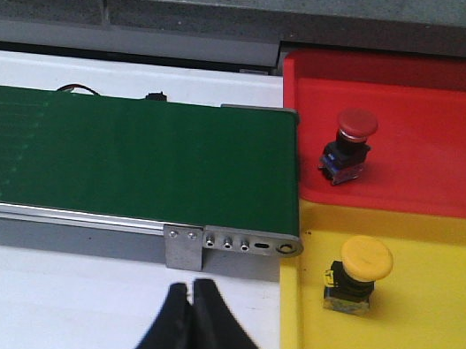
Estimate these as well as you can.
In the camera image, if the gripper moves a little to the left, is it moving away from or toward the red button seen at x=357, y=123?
away from

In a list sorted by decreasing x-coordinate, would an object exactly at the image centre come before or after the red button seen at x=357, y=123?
after

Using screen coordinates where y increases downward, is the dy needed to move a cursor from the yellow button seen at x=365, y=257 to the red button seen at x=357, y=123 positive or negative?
negative

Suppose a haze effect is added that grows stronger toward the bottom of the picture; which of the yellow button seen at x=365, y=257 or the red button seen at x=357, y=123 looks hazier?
the yellow button

